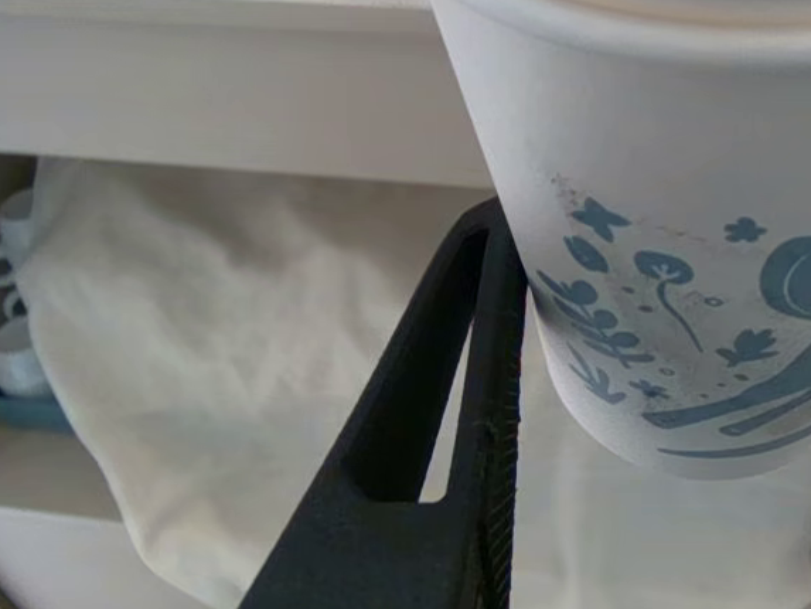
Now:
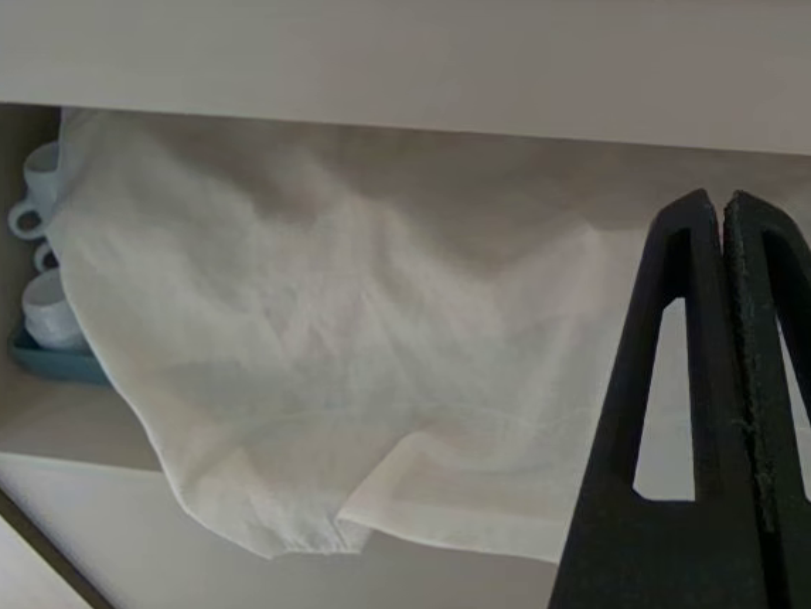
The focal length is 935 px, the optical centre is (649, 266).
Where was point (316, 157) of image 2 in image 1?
[290, 207]
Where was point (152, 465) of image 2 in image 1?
[113, 515]
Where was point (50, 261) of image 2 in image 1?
[19, 308]
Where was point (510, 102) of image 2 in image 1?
[477, 156]
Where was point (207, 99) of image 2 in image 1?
[180, 150]
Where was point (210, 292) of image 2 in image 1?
[180, 340]
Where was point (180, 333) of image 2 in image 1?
[148, 381]
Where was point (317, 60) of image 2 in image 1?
[290, 113]
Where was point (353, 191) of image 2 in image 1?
[326, 242]
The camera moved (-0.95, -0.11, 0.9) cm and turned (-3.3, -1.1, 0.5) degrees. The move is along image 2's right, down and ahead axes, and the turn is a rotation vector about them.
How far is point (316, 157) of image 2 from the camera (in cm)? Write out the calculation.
Same point in image 1: (290, 207)
Lens distortion: small
With the camera's turn undone = (290, 207) rotated by (3.3, 1.1, -0.5) degrees = (308, 156)
Disparity in x = 308 - 316 = -8 px, too small to triangulate
Estimated depth ≈ 75.4 cm
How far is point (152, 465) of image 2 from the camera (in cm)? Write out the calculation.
Same point in image 1: (113, 515)
Lens distortion: small
With the camera's turn undone = (113, 515) rotated by (3.3, 1.1, -0.5) degrees = (146, 460)
Disparity in x = 146 - 152 = -6 px, too small to triangulate
Estimated depth ≈ 80.7 cm
